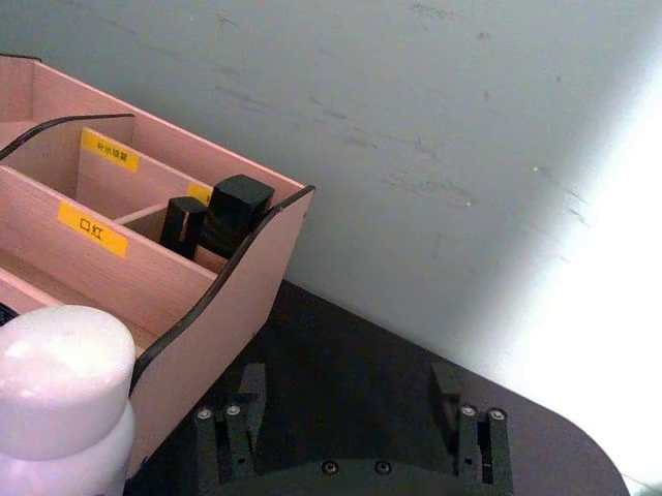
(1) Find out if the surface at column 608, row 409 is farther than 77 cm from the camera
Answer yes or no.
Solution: no
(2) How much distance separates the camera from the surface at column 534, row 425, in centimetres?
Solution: 38.1 cm
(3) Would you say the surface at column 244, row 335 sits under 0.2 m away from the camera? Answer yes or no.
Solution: no
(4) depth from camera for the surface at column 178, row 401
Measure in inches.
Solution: 9.3 in
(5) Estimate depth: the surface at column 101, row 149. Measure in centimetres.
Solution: 29.3 cm
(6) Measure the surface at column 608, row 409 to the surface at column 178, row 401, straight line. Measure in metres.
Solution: 0.420 m
